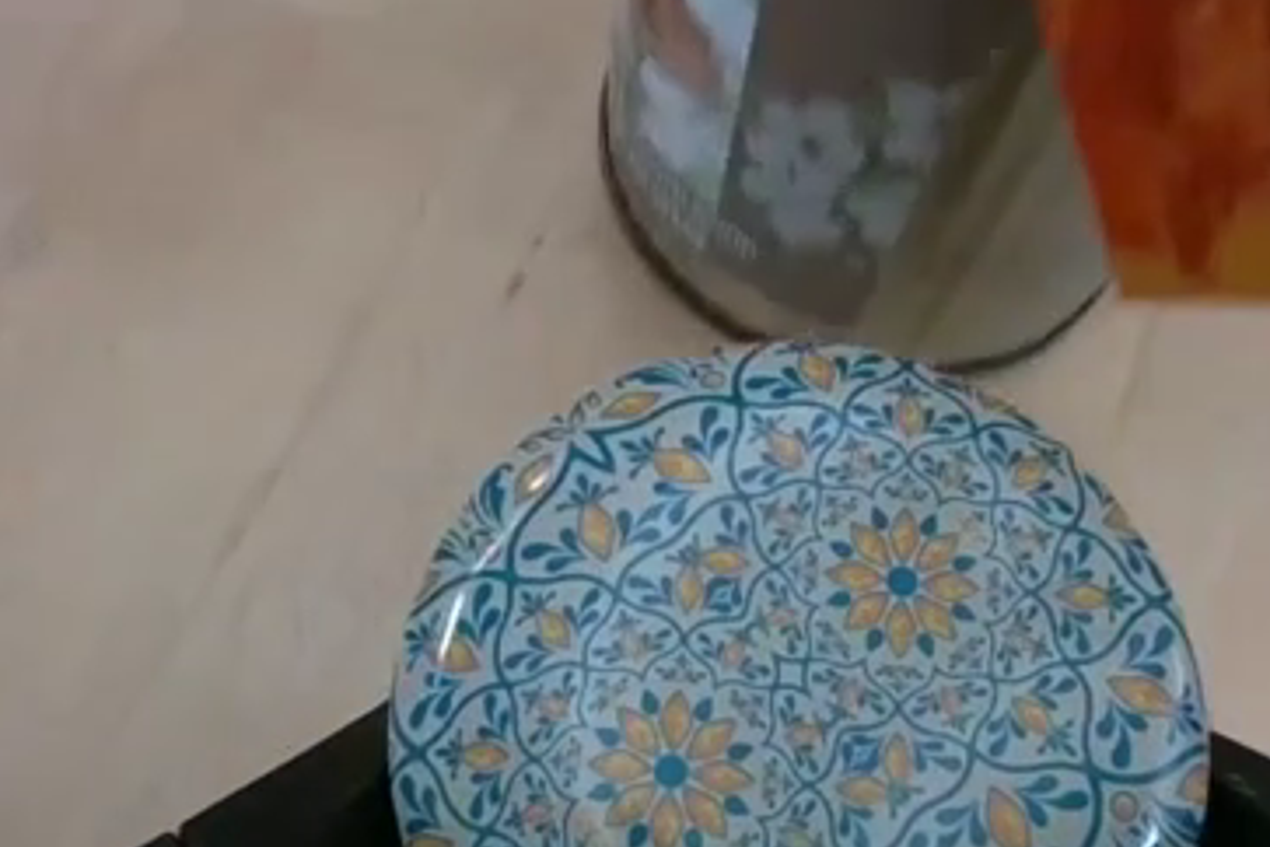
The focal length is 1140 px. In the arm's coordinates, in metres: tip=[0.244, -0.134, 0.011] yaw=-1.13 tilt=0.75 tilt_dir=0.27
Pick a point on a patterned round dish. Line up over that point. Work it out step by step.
Patterned round dish: pixel (802, 740)
Spot straight below the gripper: (769, 748)
Offset right in the image ≈ -0.005 m (as if seen from straight overhead; perspective puts the point's pixel right of the landing spot)
Offset up in the image ≈ -0.005 m
Image right, in the arm's axes = (cos(yaw), sin(yaw)) = (cos(-1.13), sin(-1.13)) = (0.427, -0.904)
Image up, in the arm's axes = (-sin(yaw), cos(yaw)) = (0.904, 0.427)
Move = offset right × image right + offset up × image up = -0.005 × (0.427, -0.904) + (-0.005) × (0.904, 0.427) = (-0.007, 0.002) m
Goal = tip + move = (0.244, -0.134) + (-0.007, 0.002) = (0.237, -0.132) m
Length of the move = √((-0.007)² + 0.002²) = 0.007 m
Lined up already (within 0.02 m)? 0.007 < 0.02, so yes
